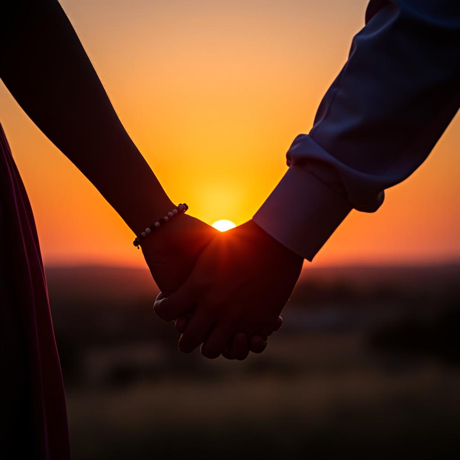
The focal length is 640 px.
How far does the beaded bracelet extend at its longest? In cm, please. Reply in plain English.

around 6.8 cm

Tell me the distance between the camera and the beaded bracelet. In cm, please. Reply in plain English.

It's roughly 65.3 cm from the lens.

